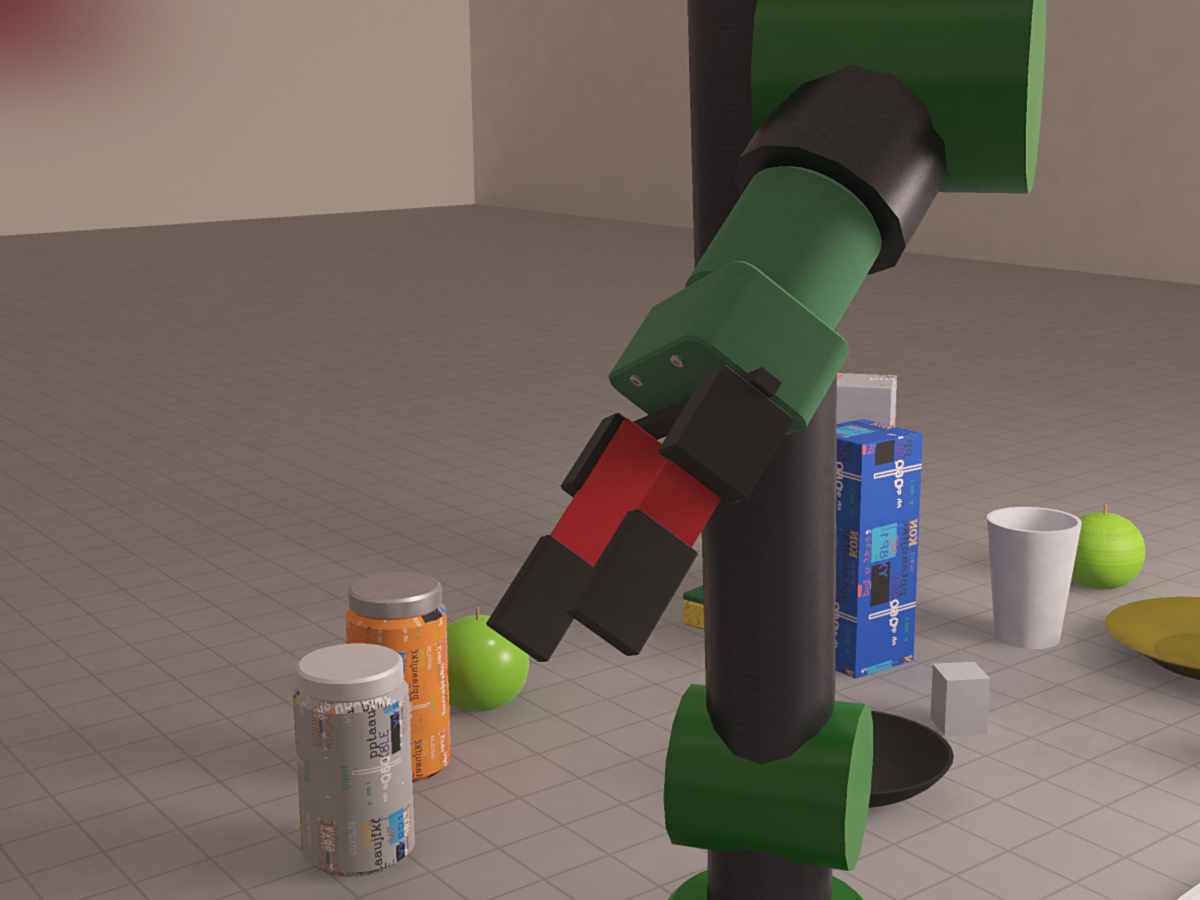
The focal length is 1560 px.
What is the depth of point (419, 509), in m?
1.801
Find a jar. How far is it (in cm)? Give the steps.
Position in the image: (353, 759)
Edge pixels: (348, 644), (358, 875)
Size in the image = √((358 - 348)² + (875 - 644)²) = 231 px
Real size ≈ 14.3 cm
Distance = focal length × real size / size in the image = 1560 × 14.3 / 231 = 96.6 cm
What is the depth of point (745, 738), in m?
0.809
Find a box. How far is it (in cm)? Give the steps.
Position in the image: (876, 545)
Edge pixels: (871, 673), (880, 423)
Size in the image = √((880 - 871)² + (673 - 423)²) = 250 px
Real size ≈ 20.7 cm
Distance = focal length × real size / size in the image = 1560 × 20.7 / 250 = 129.2 cm
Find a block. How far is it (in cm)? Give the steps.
Position in the image: (960, 699)
Edge pixels: (958, 735), (961, 662)
Size in the image = √((961 - 958)² + (735 - 662)²) = 73 px
Real size ≈ 5.5 cm
Distance = focal length × real size / size in the image = 1560 × 5.5 / 73 = 117.5 cm
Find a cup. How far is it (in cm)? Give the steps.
Position in the image: (1031, 573)
Edge pixels: (1034, 507), (1034, 648)
Size in the image = 648 - 507 = 141 px
Real size ≈ 12.7 cm
Distance = focal length × real size / size in the image = 1560 × 12.7 / 141 = 140.5 cm
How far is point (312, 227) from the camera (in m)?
5.135
